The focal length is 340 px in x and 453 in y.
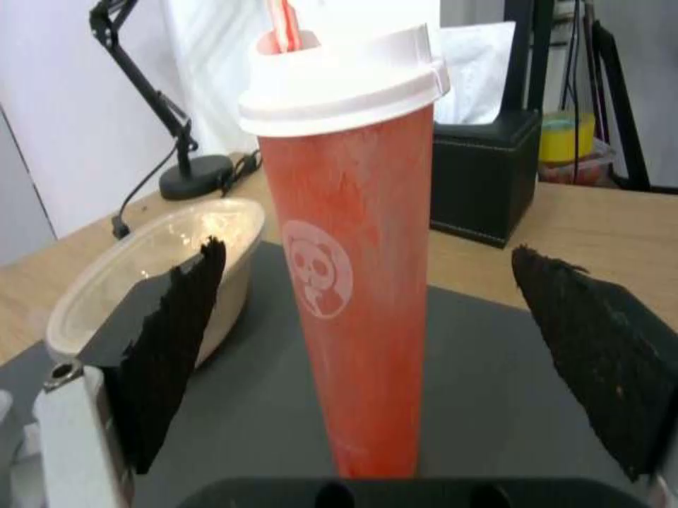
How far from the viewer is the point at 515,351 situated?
27.7 cm

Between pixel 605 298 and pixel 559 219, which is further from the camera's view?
pixel 559 219

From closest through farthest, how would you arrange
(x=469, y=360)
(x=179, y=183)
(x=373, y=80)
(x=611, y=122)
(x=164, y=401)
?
(x=164, y=401) → (x=373, y=80) → (x=469, y=360) → (x=179, y=183) → (x=611, y=122)

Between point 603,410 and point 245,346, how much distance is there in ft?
0.936

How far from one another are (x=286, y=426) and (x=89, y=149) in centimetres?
91.2

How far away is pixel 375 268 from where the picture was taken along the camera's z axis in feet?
0.458

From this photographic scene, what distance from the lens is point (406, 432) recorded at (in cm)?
18.7

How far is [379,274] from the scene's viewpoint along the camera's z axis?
14.1 cm

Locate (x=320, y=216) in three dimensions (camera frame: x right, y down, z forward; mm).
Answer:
(-7, -11, 133)

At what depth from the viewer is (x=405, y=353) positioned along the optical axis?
16.5 cm

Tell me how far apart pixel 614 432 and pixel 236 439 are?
232mm

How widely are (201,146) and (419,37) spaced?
94.1cm

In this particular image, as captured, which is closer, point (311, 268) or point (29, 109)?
point (311, 268)

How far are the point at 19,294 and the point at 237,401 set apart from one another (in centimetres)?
38.9

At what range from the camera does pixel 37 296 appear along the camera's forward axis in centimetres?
44.7

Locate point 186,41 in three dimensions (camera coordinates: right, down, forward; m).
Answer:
(-0.376, -0.399, 0.849)

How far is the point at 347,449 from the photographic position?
18.9cm

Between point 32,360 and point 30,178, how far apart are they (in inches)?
28.37

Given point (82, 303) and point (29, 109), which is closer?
point (82, 303)

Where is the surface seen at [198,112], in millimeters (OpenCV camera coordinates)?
(-371, -286, 913)

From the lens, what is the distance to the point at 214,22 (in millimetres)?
781

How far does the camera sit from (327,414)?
0.632 ft

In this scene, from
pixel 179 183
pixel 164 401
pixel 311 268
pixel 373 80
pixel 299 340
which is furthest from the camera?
pixel 179 183
